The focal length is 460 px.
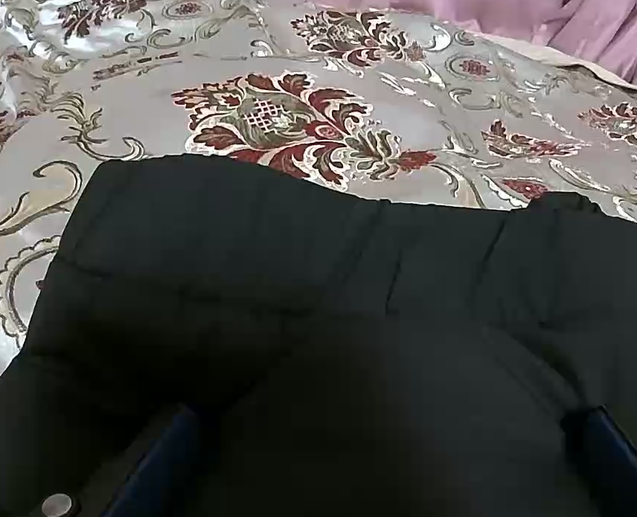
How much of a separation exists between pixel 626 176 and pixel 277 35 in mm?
459

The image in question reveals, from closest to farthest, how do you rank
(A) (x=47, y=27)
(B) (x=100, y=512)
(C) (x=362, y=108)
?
(B) (x=100, y=512) < (C) (x=362, y=108) < (A) (x=47, y=27)

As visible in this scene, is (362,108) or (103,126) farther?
(362,108)

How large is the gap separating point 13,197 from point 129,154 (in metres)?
0.072

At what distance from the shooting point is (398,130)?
33.8 cm

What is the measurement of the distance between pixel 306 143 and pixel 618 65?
2.936 ft

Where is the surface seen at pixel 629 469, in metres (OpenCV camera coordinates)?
(0.064, 0.044, 0.073)

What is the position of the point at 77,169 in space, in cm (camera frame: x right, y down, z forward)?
(-13.4, -4.9, 22.6)

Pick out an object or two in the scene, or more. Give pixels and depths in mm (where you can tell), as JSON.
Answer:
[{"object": "large black garment", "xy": [325, 268]}, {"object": "floral bed cover", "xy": [288, 74], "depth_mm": 358}]

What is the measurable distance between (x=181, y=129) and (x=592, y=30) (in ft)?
3.008

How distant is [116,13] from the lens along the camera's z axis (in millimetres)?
600

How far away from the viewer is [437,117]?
0.368 m

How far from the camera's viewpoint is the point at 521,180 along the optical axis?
12.72 inches

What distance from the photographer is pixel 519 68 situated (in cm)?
62.5

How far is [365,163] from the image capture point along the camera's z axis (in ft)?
1.002

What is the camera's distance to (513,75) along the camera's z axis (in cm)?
60.9

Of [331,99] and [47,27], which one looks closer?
[331,99]

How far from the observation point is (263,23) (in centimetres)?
57.4
